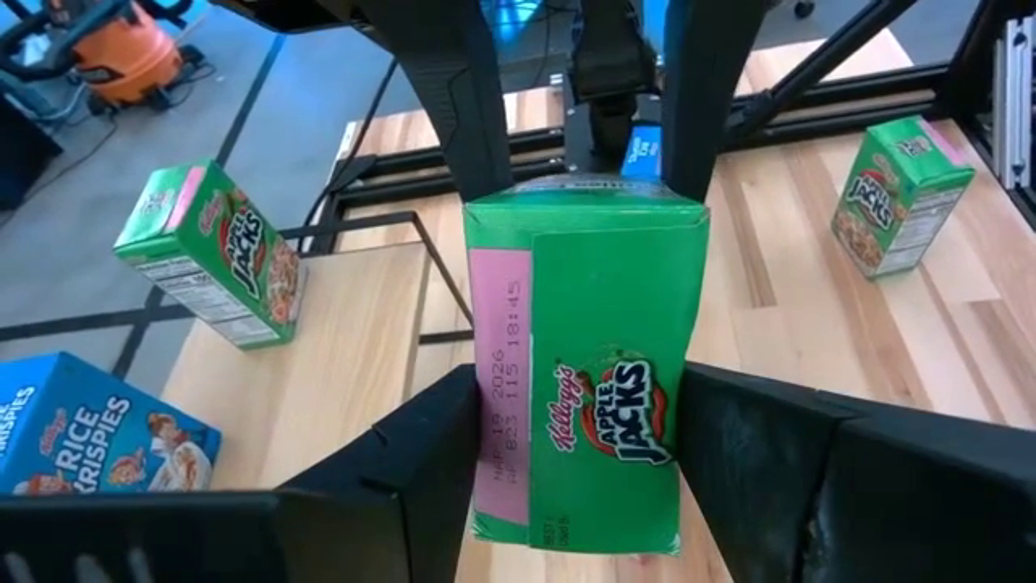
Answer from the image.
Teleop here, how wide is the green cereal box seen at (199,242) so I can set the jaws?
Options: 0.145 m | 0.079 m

0.079 m

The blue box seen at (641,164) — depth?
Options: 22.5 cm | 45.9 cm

45.9 cm

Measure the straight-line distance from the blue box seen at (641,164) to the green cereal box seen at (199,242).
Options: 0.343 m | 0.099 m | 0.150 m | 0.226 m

0.343 m

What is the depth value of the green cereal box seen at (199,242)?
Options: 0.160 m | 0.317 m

0.317 m

